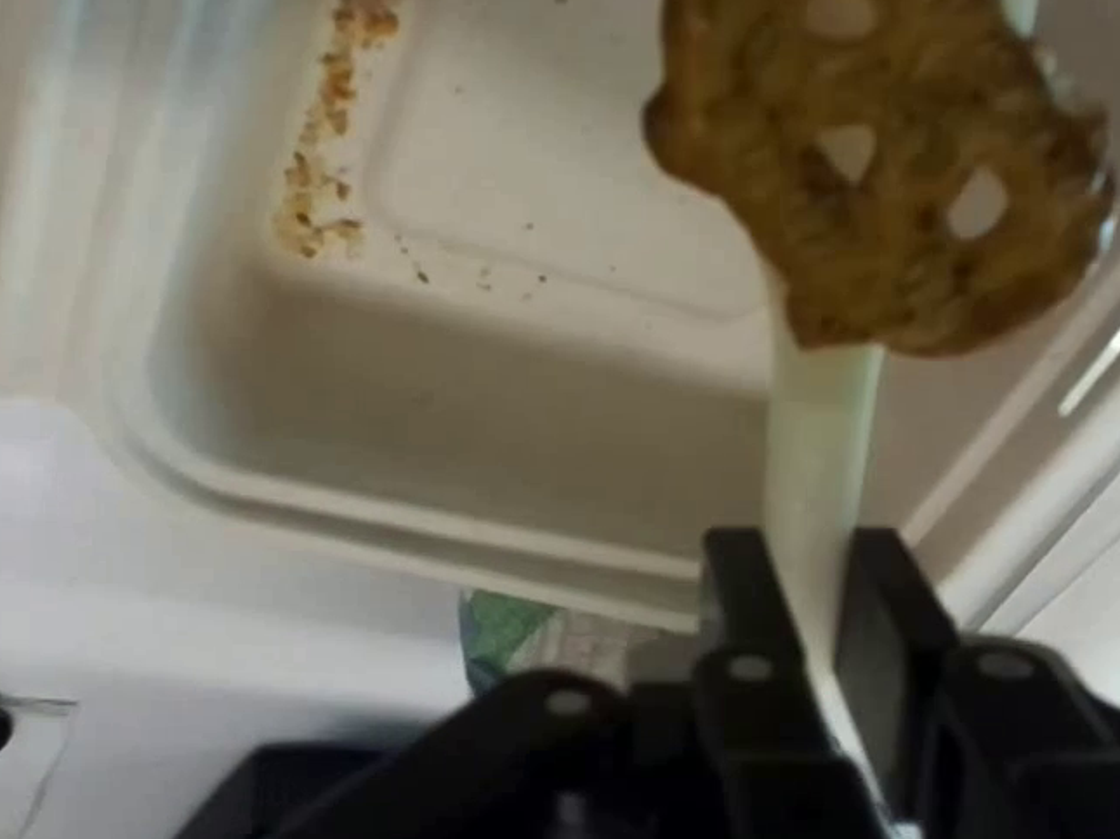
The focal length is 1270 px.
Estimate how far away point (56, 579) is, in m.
0.26
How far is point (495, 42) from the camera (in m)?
0.20
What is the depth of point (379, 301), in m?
0.23
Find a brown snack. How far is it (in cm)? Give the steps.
Position in the image: (915, 72)
Edge pixels: (721, 197), (1004, 17)
Size in the image = sqrt((1004 - 721)^2 + (197 - 17)^2) = 335 px
True size ≈ 3.4 cm
Depth = focal length * true size / size in the image = 1270 * 3.4 / 335 = 12.9 cm
